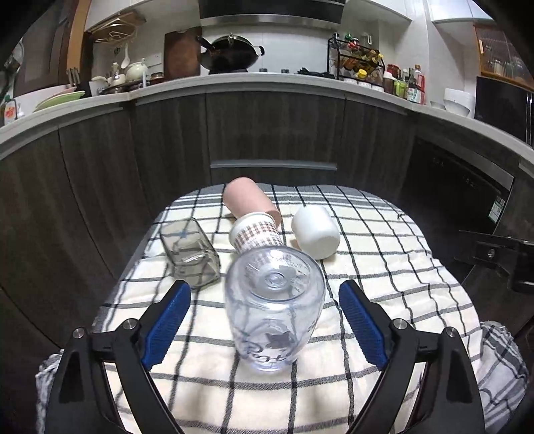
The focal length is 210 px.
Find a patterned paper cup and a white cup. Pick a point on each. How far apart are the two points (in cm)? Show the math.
Patterned paper cup: pixel (254, 229), depth ≈ 27.2 cm
White cup: pixel (317, 235), depth ≈ 28.5 cm
Gap across the image ≈ 8.9 cm
Depth gap = 28.5 − 27.2 = 1.3 cm
Total distance = √(gap across the image² + depth gap²) = √(8.9² + 1.3²) = 9.0 cm
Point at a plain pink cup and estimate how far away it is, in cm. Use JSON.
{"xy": [243, 198], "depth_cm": 35.4}
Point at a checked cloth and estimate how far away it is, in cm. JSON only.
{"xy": [210, 389], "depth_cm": 15.1}
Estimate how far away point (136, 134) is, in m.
0.763
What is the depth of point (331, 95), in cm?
71.1
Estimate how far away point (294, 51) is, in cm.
98.8
